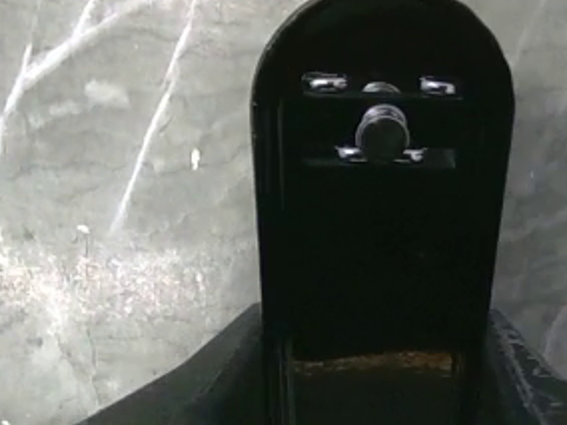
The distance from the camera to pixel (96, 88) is one hundred seventy-eight millimetres.
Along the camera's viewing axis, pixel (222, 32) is one hundred seventy-four millimetres out.
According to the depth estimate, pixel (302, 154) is one hundred twenty millimetres from the camera.
